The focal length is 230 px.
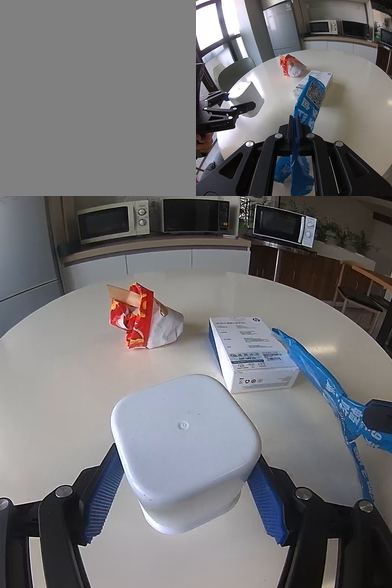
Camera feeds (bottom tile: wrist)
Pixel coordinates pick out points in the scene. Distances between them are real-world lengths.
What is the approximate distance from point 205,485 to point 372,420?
0.438ft

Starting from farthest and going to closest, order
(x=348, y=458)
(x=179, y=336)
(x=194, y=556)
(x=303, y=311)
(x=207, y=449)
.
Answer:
1. (x=303, y=311)
2. (x=179, y=336)
3. (x=348, y=458)
4. (x=194, y=556)
5. (x=207, y=449)

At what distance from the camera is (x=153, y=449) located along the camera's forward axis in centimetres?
7.9

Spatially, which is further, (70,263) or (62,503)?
(70,263)

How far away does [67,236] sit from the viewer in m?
1.060

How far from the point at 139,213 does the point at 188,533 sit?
1.514 metres

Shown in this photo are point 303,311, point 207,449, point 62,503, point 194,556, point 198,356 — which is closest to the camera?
point 62,503

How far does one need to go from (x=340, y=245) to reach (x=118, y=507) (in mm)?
3123

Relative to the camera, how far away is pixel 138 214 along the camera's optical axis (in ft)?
3.428

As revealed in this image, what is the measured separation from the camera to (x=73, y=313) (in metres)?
0.393

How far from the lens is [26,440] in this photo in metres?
0.183

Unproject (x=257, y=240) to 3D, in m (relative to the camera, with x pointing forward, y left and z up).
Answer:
(1.280, -0.434, 1.028)

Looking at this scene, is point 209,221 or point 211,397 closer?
point 211,397

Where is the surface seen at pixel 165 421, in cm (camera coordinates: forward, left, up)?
(8.6, 1.2, -1.1)

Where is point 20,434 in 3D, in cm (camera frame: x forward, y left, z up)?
(18.8, 18.6, -4.5)

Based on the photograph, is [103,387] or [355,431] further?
[103,387]

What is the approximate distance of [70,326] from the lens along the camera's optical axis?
354 millimetres

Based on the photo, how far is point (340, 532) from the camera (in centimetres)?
5.6

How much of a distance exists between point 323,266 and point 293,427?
8.493 ft

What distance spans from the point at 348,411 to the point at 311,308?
380 mm

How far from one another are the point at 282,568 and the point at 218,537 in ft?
0.179

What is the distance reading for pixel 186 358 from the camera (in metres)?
0.284

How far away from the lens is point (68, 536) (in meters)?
0.047
